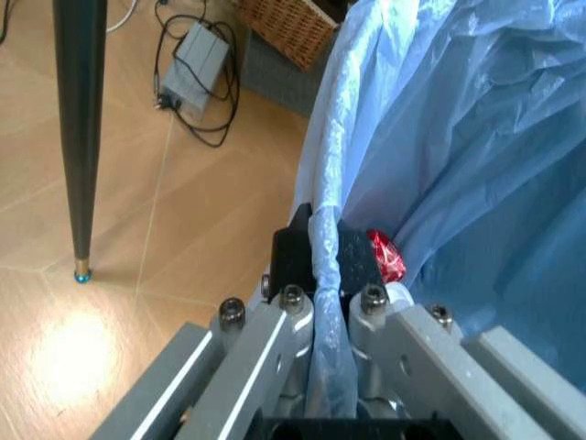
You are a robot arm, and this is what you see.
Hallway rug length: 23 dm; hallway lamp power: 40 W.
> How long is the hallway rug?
23 dm
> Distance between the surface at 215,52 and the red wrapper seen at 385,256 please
37.0 inches
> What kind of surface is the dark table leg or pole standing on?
A shiny, light brown floor
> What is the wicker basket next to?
It is next to the blue plastic bag.
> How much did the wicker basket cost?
The photo can't tell me that.
